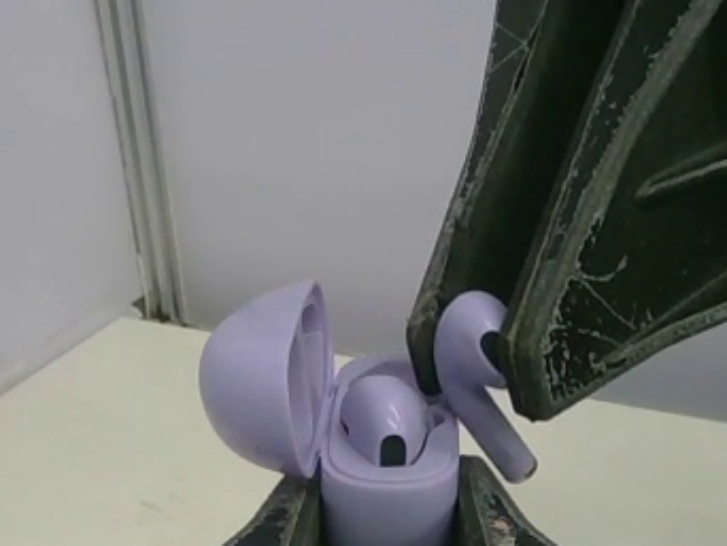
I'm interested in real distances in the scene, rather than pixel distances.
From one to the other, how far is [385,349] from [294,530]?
0.81 meters

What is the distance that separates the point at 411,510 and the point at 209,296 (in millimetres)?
896

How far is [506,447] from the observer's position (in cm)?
12.7

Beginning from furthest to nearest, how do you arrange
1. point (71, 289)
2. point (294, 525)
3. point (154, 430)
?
point (71, 289) > point (154, 430) > point (294, 525)

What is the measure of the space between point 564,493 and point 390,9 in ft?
1.49

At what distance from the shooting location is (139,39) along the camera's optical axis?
88.9cm

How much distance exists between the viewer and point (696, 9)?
124 millimetres

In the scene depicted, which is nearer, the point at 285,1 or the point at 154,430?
the point at 154,430

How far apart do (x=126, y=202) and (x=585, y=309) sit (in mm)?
885

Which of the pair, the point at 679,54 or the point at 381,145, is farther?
the point at 381,145

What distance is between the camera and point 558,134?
0.14 m

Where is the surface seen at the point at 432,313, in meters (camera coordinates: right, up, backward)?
(0.011, -0.007, -0.130)

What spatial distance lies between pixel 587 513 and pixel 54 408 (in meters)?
0.48

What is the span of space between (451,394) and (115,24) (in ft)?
2.75

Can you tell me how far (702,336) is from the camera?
77.5 cm

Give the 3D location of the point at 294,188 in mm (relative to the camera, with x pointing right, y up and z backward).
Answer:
(-71, 87, -886)

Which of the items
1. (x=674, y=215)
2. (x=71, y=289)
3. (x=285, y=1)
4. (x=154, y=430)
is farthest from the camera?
(x=71, y=289)

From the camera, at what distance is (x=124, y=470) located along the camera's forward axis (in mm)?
676

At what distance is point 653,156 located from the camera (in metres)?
0.13

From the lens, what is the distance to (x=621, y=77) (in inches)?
4.94

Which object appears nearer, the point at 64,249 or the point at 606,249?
the point at 606,249

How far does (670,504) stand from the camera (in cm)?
61.3

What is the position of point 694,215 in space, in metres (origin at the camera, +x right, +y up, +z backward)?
(0.054, 0.009, -0.135)
